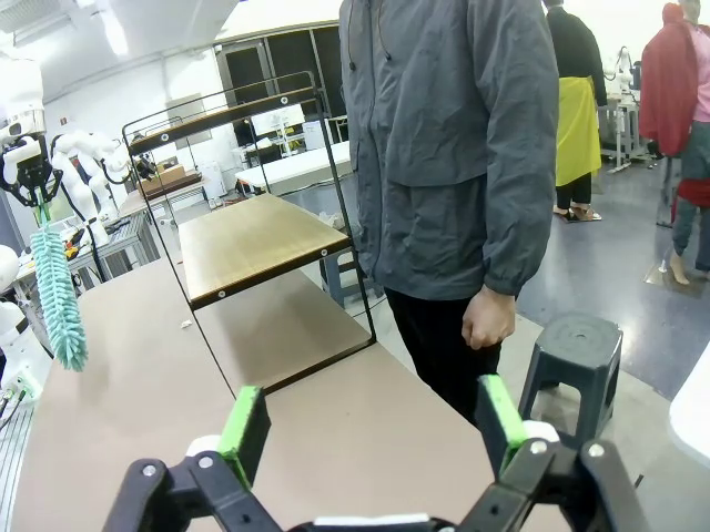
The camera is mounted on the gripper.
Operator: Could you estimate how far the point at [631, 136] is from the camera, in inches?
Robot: 142.0in
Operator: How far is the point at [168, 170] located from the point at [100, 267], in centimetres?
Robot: 80.0cm
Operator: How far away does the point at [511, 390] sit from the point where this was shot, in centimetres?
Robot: 144.8cm
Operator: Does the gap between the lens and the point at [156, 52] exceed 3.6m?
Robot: Yes
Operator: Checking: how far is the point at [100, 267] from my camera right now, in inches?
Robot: 79.1in
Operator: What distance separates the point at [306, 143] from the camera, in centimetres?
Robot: 535.4cm
